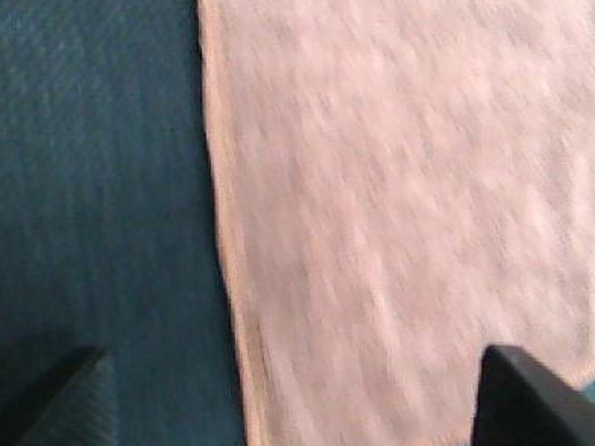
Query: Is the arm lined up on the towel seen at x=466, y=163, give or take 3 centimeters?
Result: No
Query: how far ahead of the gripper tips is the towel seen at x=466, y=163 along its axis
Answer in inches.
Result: 4 inches forward.
